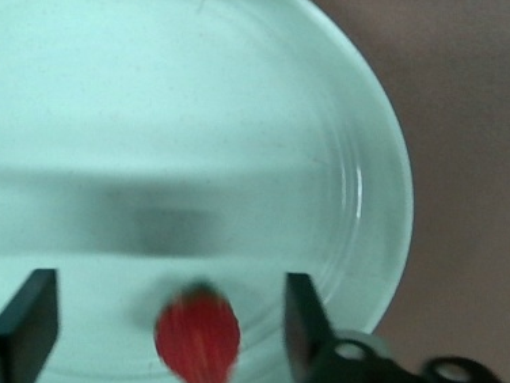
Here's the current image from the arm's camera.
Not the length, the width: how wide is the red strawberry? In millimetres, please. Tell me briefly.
The physical width of the red strawberry comes out to 33 millimetres.
